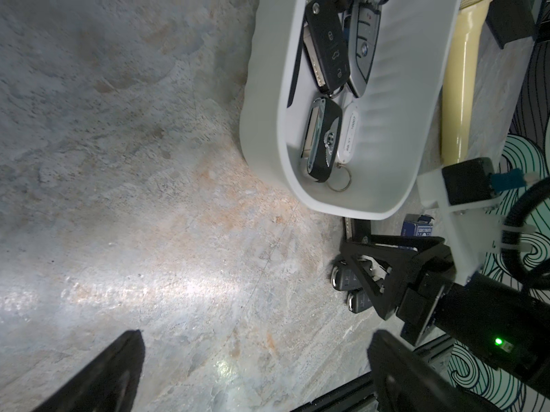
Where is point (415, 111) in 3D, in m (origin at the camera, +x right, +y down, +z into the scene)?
(0.122, -0.078, 0.218)

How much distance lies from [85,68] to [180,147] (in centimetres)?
6.0

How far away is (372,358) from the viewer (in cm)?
9.5

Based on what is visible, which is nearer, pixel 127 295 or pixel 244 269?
pixel 127 295

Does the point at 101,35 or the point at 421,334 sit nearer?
the point at 101,35

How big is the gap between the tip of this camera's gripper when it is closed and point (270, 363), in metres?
0.18

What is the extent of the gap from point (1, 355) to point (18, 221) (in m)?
0.07

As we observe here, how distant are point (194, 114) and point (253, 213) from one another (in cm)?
8.5

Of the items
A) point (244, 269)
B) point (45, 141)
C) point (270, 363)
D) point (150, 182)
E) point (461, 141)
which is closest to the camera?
point (45, 141)

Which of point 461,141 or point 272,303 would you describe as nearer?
point 272,303

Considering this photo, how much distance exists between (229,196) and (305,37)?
13.0cm

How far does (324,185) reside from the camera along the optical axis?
9.22 inches

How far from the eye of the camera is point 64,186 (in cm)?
11.5

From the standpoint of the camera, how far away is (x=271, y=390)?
24.9 centimetres

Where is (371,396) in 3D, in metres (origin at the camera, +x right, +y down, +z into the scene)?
(0.160, 0.301, 0.403)

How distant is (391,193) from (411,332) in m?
0.12

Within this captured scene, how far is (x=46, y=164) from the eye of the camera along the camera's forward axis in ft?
0.36

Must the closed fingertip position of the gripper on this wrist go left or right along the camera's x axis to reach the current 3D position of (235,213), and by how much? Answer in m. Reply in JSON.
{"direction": "left", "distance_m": 0.024}

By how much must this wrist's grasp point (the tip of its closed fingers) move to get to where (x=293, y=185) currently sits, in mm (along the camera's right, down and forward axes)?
(18, -62, 35)

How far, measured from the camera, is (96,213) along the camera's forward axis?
12.6 centimetres

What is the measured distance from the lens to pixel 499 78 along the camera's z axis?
0.51 meters

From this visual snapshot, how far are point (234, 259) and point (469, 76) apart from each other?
38.1cm

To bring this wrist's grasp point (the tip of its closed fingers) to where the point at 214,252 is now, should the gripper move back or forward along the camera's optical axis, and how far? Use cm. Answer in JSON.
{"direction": "forward", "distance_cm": 8.4}

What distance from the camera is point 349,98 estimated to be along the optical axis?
225mm

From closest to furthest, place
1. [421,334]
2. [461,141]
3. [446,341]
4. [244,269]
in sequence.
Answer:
1. [244,269]
2. [421,334]
3. [461,141]
4. [446,341]

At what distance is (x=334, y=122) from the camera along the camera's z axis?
209mm

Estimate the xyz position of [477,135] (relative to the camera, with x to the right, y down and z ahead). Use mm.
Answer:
(393, -130, 493)
